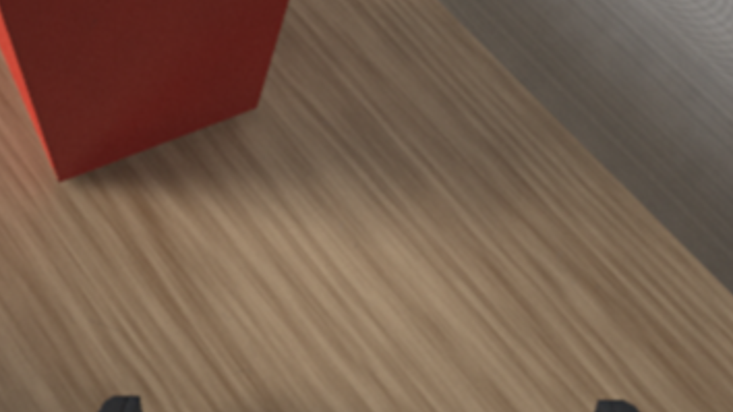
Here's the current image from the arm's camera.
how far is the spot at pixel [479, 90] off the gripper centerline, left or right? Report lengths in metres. 0.038 m right
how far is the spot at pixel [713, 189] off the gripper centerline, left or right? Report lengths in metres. 0.277 m right
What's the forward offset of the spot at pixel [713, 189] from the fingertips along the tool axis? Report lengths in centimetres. 30.2 cm
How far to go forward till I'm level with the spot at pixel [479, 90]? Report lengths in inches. 3.4 in
